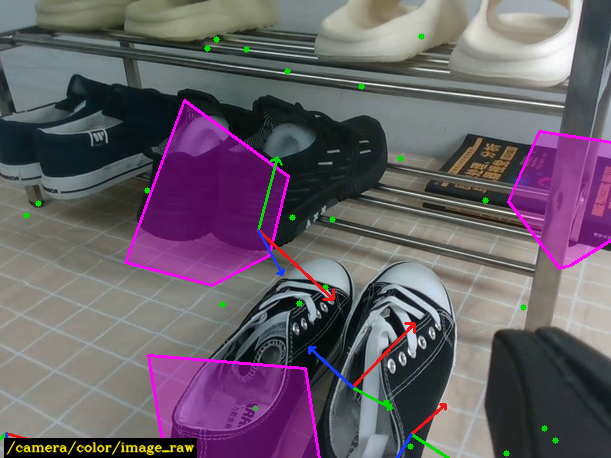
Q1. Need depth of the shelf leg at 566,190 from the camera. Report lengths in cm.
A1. ~43.4 cm

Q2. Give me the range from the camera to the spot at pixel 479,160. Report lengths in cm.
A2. ~83.8 cm

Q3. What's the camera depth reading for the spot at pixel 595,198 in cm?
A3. ~72.9 cm

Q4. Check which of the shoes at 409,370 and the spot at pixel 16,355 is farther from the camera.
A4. the spot at pixel 16,355

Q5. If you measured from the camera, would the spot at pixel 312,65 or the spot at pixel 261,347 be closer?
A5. the spot at pixel 261,347

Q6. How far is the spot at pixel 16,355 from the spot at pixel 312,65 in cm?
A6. ~38.7 cm

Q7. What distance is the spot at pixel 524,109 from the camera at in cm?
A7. ~45.7 cm

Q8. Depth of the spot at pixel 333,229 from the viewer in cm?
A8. ~72.6 cm

